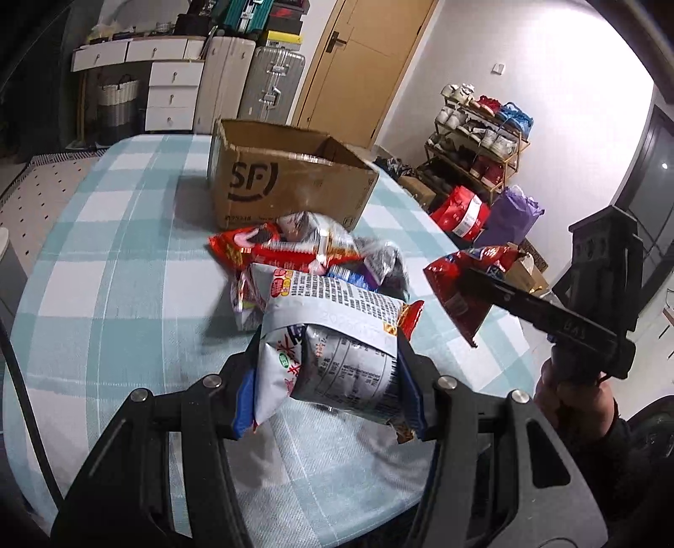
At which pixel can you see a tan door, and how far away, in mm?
(362, 63), 1842 mm

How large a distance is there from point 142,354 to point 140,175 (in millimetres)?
311

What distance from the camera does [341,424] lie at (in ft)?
0.595

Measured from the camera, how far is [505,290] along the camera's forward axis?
0.155 meters

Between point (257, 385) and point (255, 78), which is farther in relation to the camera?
point (255, 78)

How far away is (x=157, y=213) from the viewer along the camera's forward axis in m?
0.279

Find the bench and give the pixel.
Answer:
[105, 253]

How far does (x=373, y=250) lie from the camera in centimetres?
29.5

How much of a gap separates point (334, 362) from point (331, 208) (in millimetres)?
267

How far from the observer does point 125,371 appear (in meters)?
0.143

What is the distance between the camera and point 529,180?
128.0cm

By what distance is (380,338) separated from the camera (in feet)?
0.318

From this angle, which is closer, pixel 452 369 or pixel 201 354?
pixel 201 354

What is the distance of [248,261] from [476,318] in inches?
8.29

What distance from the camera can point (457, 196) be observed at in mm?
1056

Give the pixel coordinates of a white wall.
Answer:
[547, 63]

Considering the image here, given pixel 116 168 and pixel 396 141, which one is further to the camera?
pixel 396 141

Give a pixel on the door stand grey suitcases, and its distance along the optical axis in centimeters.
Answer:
(269, 79), 132.7 centimeters

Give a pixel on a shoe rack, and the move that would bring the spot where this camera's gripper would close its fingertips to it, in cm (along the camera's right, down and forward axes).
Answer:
(480, 139), offset (94.6, -81.4, 116.4)

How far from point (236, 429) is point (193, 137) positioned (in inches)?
23.96

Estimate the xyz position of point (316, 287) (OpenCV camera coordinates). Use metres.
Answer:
(-0.005, 0.010, 0.106)

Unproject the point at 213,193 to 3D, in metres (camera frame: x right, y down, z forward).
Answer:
(-0.155, -0.093, 0.310)
